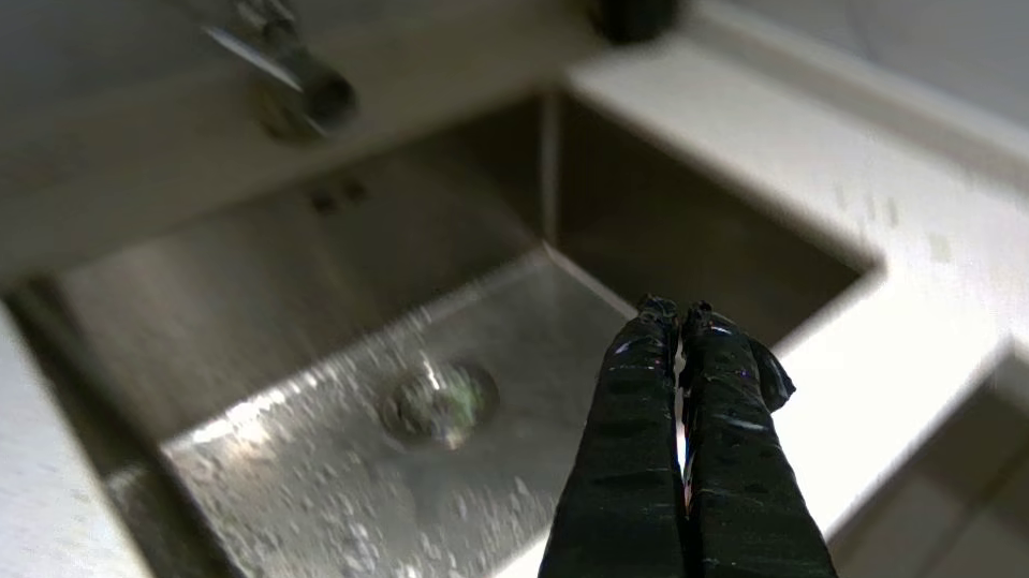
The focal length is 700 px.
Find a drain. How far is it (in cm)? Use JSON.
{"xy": [443, 397], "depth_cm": 70.4}
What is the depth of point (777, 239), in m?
0.599
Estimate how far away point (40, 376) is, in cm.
44.3
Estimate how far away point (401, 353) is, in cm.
73.6
